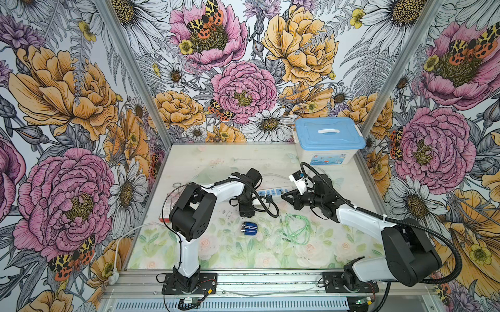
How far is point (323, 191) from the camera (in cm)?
70.3
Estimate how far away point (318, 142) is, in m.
1.01
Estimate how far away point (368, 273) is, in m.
0.59
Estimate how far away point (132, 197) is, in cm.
91.0
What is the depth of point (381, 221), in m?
0.51
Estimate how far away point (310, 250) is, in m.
0.84
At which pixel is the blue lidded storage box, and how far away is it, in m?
(318, 141), 1.016 m
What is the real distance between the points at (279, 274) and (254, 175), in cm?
40.4
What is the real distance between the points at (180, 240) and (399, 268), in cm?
54.6
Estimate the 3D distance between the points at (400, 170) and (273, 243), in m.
0.68
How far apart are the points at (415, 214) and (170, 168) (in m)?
1.21
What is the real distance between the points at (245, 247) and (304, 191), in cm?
34.7
